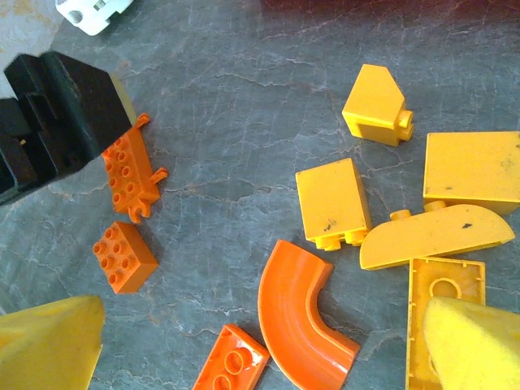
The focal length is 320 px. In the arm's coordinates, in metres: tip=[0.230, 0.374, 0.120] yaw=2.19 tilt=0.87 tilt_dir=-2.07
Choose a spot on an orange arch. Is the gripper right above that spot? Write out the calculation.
Orange arch: at (313, 353)
Going straight down, the gripper lands at: (347, 301)
Error right in the image ≈ -0.017 m
Error up in the image ≈ -0.026 m
Image right, in the arm's axes = (cos(yaw), sin(yaw)) = (cos(2.19), sin(2.19)) = (-0.580, 0.814)
Image up, in the arm's axes = (-sin(yaw), cos(yaw)) = (-0.814, -0.580)
Move = error right × image right + error up × image up = -0.017 × (-0.580, 0.814) + (-0.026) × (-0.814, -0.580) = (0.031, 0.001) m
Target = tip + move = (0.230, 0.374) + (0.031, 0.001) = (0.261, 0.375) m
Distance to move = √(0.031² + 0.001²) = 0.031 m
Lined up (within 0.02 m)? 0.031 ≥ 0.02, so no
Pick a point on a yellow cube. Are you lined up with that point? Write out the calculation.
Yellow cube: at (472, 168)
Going straight down, the gripper lands at: (347, 301)
Error right in the image ≈ 0.068 m
Error up in the image ≈ 0.058 m
Image right, in the arm's axes = (cos(yaw), sin(yaw)) = (cos(2.19), sin(2.19)) = (-0.580, 0.814)
Image up, in the arm's axes = (-sin(yaw), cos(yaw)) = (-0.814, -0.580)
Move = error right × image right + error up × image up = 0.068 × (-0.580, 0.814) + 0.058 × (-0.814, -0.580) = (-0.087, 0.022) m
Target = tip + move = (0.230, 0.374) + (-0.087, 0.022) = (0.143, 0.396) m
Distance to move = √((-0.087)² + 0.022²) = 0.090 m
Lined up (within 0.02 m)? 0.090 ≥ 0.02, so no
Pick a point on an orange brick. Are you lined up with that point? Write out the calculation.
Orange brick: at (127, 262)
Going straight down, the gripper lands at: (347, 301)
Error right in the image ≈ -0.156 m
Error up in the image ≈ 0.027 m
Image right, in the arm's axes = (cos(yaw), sin(yaw)) = (cos(2.19), sin(2.19)) = (-0.580, 0.814)
Image up, in the arm's axes = (-sin(yaw), cos(yaw)) = (-0.814, -0.580)
Move = error right × image right + error up × image up = -0.156 × (-0.580, 0.814) + 0.027 × (-0.814, -0.580) = (0.069, -0.143) m
Target = tip + move = (0.230, 0.374) + (0.069, -0.143) = (0.299, 0.231) m
Distance to move = √(0.069² + (-0.143)²) = 0.159 m
Lined up (within 0.02 m)? 0.159 ≥ 0.02, so no
